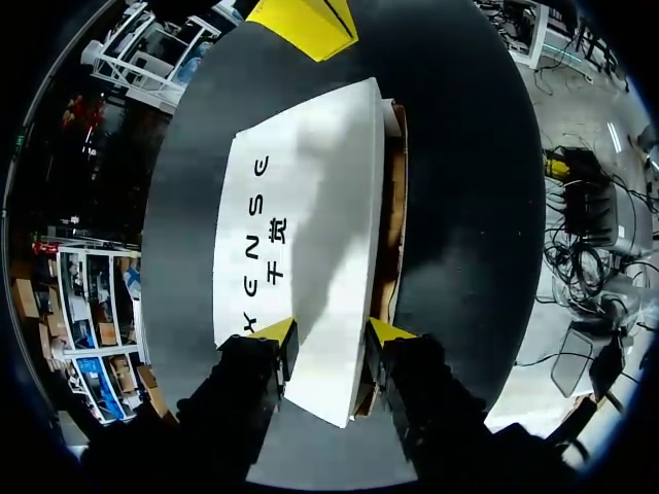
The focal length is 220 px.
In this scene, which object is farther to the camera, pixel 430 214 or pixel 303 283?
pixel 430 214

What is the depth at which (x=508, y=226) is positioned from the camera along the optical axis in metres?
0.10

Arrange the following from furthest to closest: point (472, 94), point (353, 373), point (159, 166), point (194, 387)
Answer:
point (159, 166) > point (194, 387) > point (472, 94) > point (353, 373)

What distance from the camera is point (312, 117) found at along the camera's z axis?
0.358ft

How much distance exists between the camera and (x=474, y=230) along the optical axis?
116 mm

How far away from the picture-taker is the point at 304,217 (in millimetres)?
108

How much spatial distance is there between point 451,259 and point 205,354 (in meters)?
0.32

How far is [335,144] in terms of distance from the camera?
0.10 meters

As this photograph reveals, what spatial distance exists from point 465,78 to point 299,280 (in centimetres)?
20.0

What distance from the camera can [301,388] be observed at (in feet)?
0.35

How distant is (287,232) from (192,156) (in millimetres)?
300

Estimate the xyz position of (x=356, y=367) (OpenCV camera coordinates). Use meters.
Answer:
(0.012, 0.061, 0.092)

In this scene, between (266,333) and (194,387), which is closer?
(266,333)

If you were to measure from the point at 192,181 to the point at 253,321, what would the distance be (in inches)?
10.19

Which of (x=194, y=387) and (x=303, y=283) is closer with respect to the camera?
(x=303, y=283)

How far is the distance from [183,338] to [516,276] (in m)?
0.42

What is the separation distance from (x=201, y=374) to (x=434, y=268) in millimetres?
351

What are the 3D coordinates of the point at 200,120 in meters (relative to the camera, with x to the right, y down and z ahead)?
(-0.234, -0.216, 0.292)

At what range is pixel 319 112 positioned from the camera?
10.6 cm

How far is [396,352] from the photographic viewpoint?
7.3 centimetres

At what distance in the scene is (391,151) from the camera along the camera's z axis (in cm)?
12.6

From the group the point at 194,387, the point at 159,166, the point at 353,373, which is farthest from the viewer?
the point at 159,166

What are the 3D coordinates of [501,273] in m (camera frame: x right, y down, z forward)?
(0.107, 0.020, 0.105)
